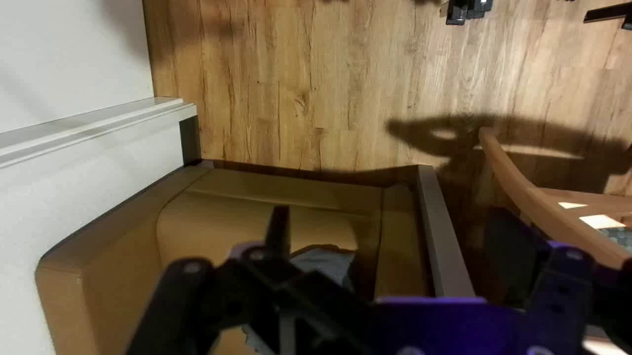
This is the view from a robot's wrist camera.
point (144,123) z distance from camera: 104 cm.
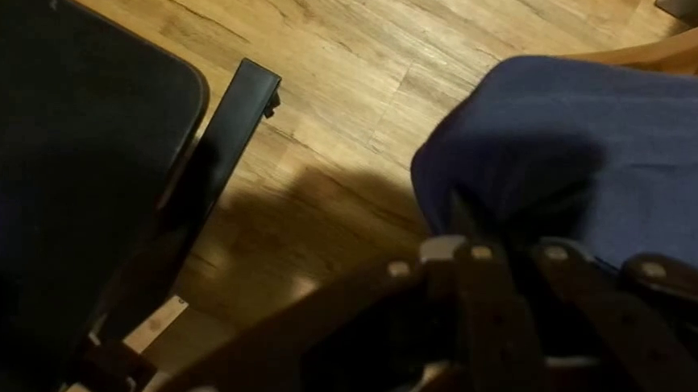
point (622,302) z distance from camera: 10 cm.
